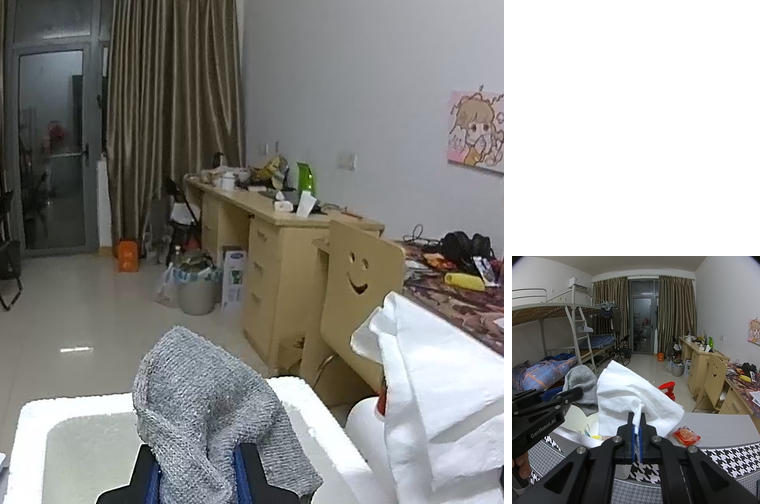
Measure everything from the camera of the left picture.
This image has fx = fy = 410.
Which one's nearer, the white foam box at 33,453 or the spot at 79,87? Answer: The white foam box at 33,453.
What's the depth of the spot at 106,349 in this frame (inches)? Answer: About 79.4in.
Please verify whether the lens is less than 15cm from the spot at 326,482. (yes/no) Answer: No.
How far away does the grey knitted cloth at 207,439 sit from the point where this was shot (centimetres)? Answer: About 11.0cm.
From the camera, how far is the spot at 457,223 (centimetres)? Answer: About 153.0cm.
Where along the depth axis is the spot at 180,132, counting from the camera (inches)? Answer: About 140.5in.
